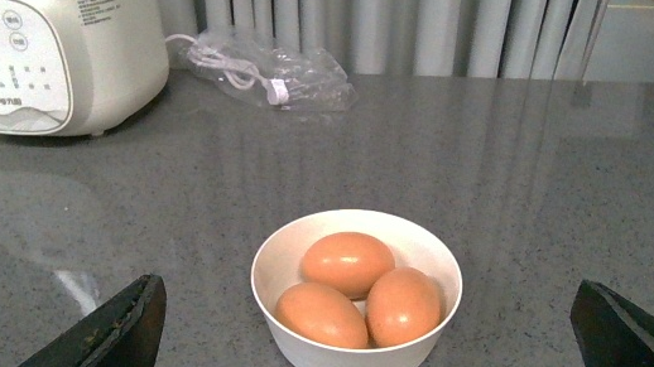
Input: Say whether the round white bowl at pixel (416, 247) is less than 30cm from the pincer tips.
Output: yes
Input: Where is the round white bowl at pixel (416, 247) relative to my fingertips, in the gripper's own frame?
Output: right: 5.1cm, then down: 12.4cm, then forward: 17.7cm
